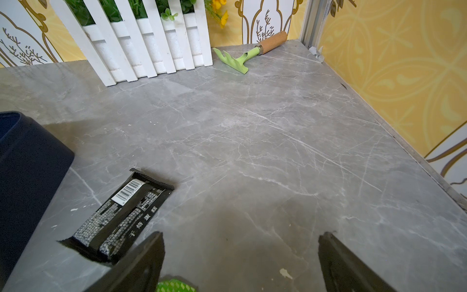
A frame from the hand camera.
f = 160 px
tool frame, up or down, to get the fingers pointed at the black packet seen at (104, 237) Down
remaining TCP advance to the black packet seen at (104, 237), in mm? ~23 millimeters
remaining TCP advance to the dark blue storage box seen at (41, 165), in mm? ~77 millimeters
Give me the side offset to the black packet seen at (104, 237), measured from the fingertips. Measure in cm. 10.6 centimeters to the left
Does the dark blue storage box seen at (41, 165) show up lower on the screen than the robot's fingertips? No
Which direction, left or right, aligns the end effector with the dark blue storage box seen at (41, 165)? Left
